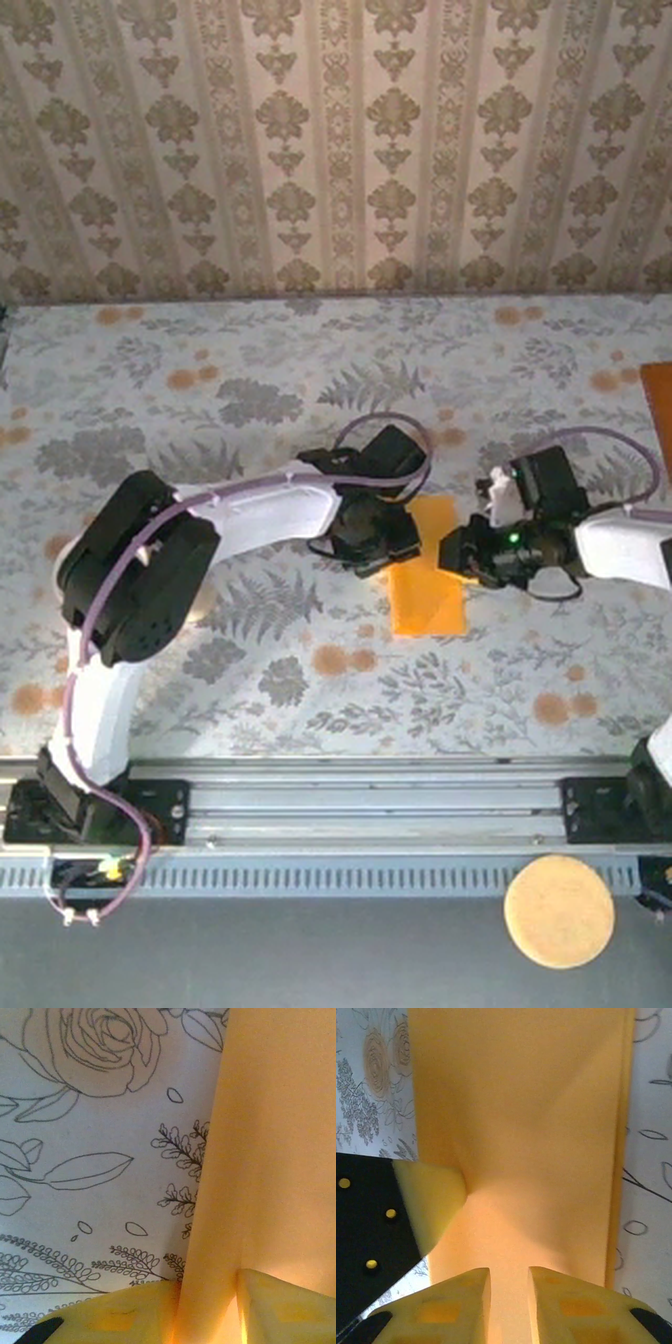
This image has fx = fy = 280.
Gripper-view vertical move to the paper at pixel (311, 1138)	Up
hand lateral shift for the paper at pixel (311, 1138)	Right by 0.033 metres
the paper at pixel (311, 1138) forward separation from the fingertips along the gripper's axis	0.013 metres
